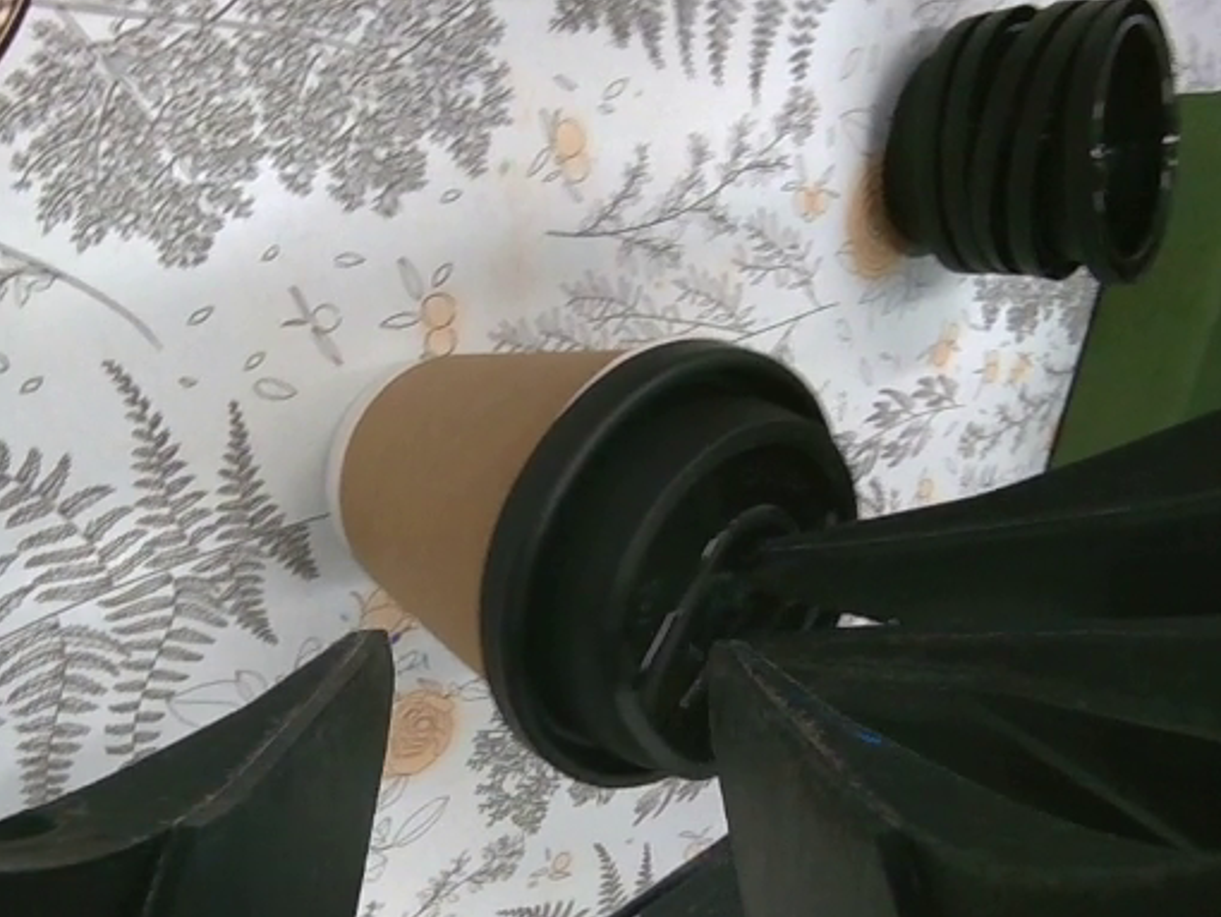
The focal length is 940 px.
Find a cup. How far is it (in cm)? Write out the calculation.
Position in the image: (539, 501)
Endpoints: (482, 673), (665, 345)
Apparent size = √((665 − 482)² + (673 − 345)²) = 376 px
Physical size ≈ 6.7 cm
Depth = focal length × physical size / apparent size = 940 × 6.7 / 376 = 16.8 cm
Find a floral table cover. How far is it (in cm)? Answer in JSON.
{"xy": [235, 187], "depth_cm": 20.3}
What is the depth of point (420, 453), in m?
0.195
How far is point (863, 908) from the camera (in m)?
0.078
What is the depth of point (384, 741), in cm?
14.9
